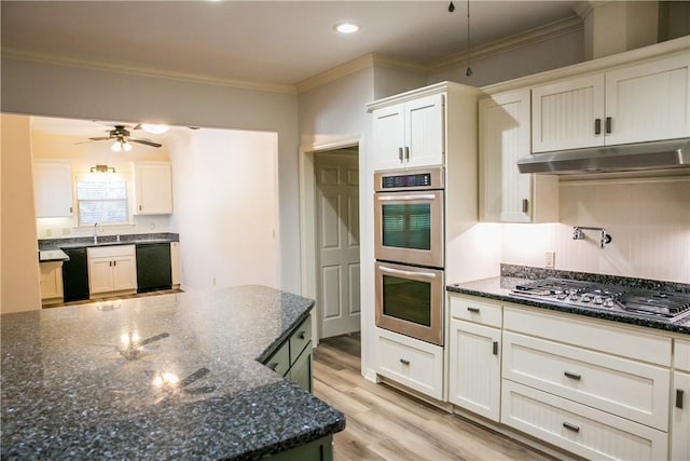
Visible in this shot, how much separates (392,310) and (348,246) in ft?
5.52

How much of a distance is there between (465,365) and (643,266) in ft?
3.99

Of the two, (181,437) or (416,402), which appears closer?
(181,437)

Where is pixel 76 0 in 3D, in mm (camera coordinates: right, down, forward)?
(-1496, -1278, 2535)

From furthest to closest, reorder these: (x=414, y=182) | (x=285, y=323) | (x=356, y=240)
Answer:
(x=356, y=240), (x=414, y=182), (x=285, y=323)

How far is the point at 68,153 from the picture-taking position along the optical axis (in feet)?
24.5

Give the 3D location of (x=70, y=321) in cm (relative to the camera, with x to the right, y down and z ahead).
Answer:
(-132, 44, 220)

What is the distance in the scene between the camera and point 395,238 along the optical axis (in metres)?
3.38

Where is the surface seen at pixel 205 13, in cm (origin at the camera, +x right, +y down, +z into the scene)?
(-84, -131, 275)

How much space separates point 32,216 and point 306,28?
2798 mm

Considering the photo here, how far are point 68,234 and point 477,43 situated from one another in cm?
704

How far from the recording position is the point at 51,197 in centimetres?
717

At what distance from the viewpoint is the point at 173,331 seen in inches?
77.0

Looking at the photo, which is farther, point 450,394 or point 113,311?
point 450,394

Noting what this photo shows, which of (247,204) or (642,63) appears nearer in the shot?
(642,63)

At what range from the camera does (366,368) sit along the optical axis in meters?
3.86

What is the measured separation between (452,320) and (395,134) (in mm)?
1376

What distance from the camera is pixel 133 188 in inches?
311

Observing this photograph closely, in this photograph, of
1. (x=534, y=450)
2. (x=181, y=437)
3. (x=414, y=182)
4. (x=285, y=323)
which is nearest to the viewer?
(x=181, y=437)

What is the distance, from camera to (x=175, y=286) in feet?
26.2

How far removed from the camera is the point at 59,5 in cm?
260

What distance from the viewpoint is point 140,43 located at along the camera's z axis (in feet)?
10.7

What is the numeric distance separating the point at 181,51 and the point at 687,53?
125 inches
